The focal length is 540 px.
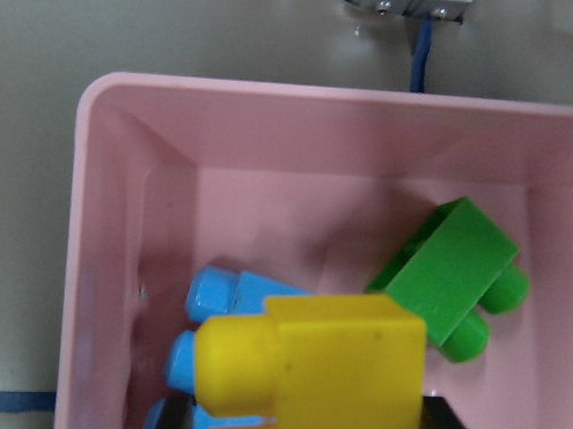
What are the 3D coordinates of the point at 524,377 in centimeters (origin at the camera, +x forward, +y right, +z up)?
(29.3, 12.9, -8.8)

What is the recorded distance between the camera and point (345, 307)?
5.92 inches

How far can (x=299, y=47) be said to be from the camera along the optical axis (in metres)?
0.296

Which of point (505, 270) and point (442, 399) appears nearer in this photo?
point (442, 399)

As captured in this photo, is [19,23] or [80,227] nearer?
[80,227]

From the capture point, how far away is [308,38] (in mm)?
297

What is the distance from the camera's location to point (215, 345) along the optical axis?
13.9 centimetres

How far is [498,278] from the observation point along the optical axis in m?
0.264

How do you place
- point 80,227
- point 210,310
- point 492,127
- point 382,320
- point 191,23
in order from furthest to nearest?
point 191,23, point 210,310, point 492,127, point 80,227, point 382,320

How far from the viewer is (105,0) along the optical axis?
285 mm

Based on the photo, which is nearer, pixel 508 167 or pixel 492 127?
pixel 492 127

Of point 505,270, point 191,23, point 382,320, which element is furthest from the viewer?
point 191,23

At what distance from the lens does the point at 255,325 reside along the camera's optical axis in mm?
144

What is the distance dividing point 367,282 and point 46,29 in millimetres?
215

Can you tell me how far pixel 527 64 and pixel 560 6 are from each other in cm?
4.2

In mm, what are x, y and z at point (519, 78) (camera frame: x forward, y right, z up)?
(312, 133, 78)

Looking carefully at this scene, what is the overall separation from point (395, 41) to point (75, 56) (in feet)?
0.568

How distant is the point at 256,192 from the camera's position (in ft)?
0.927

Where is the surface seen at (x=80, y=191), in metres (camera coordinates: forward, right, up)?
(0.171, -0.066, 0.007)

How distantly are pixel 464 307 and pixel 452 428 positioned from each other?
12.8 centimetres

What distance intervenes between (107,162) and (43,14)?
134mm

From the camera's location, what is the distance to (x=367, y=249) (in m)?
0.288

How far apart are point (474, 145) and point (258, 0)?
0.473 ft
